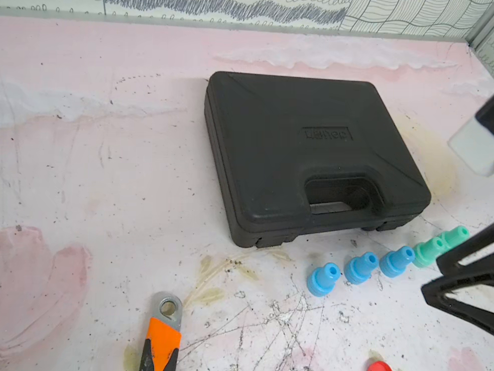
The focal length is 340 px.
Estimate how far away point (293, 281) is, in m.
0.356
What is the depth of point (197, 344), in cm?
29.9
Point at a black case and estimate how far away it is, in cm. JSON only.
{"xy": [312, 157], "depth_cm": 35.7}
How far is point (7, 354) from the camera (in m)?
0.255
